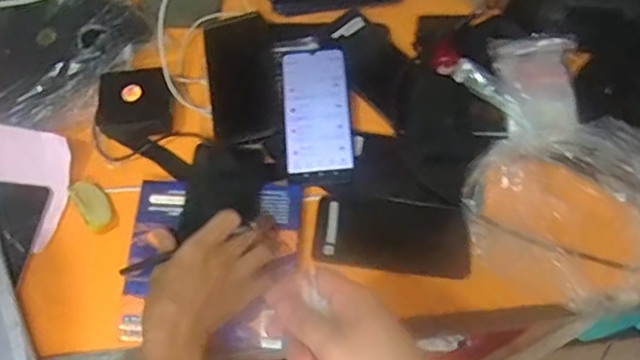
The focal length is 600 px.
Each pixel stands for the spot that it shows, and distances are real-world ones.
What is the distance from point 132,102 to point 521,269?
0.459 meters

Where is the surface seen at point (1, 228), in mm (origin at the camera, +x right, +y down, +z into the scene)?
(-349, 53, 652)

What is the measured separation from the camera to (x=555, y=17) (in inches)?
28.52

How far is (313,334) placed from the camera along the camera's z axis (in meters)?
0.417

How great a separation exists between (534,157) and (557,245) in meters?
0.108

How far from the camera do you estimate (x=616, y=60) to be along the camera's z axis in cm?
71.2

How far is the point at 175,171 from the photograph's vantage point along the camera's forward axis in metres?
0.682

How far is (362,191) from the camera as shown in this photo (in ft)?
2.172

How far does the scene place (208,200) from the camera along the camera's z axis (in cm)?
66.9

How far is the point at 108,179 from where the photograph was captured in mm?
680

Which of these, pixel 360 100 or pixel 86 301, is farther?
pixel 360 100

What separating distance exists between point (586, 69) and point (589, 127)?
0.510 ft

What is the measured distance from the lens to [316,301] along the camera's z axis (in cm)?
43.8

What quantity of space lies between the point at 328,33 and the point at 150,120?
0.781 ft

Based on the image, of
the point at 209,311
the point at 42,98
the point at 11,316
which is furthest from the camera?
the point at 42,98

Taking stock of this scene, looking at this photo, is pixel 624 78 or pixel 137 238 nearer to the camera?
pixel 137 238

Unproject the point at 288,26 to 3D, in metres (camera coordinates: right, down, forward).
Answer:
(-0.040, -0.194, 0.751)

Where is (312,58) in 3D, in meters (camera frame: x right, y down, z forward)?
(-0.009, -0.145, 0.708)

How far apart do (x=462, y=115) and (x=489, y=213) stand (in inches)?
5.01

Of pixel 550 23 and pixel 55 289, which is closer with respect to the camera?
pixel 55 289

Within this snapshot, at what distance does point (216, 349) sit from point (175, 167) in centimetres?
21.1

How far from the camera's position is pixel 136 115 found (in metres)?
0.686

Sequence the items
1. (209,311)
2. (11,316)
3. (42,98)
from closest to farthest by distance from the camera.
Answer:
(209,311), (11,316), (42,98)
